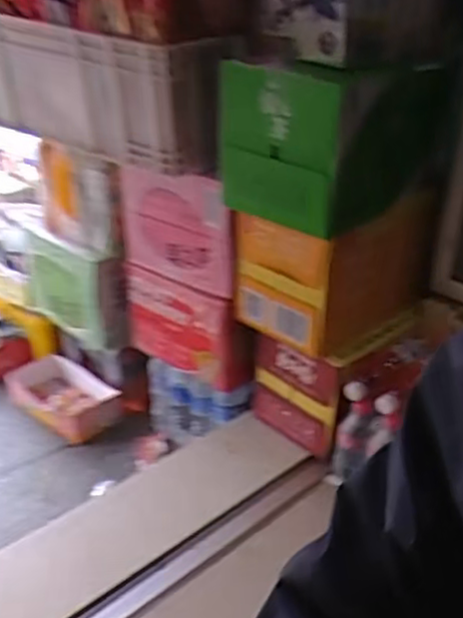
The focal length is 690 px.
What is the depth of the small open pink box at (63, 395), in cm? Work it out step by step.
Edges: (21, 366), (109, 428)
Real span ≈ 24.0 cm
Span in pixels = √((109 - 21)² + (428 - 366)²) = 108 px
Distance from the camera = focal length × real span / span in pixels = 690 × 24.0 / 108 = 153.3 cm
